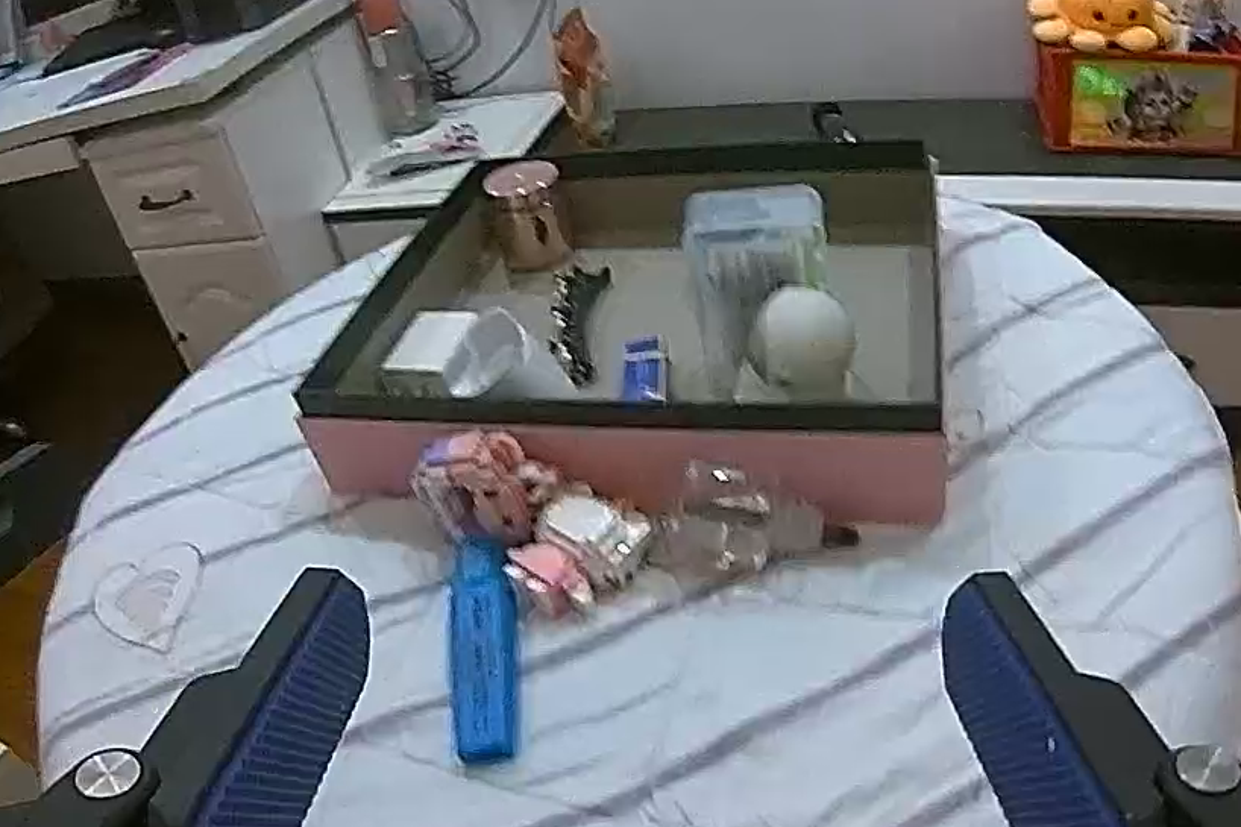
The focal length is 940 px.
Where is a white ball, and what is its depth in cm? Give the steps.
Pixel: (806, 328)
Edge pixels: (752, 325), (853, 353)
Size in pixels = √((853 - 752)² + (353 - 325)²) = 105 px
True size ≈ 4.1 cm
Depth = focal length · true size / size in pixels = 940 · 4.1 / 105 = 36.7 cm
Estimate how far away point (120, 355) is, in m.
2.039
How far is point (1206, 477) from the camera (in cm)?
33.4
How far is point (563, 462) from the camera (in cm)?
37.3
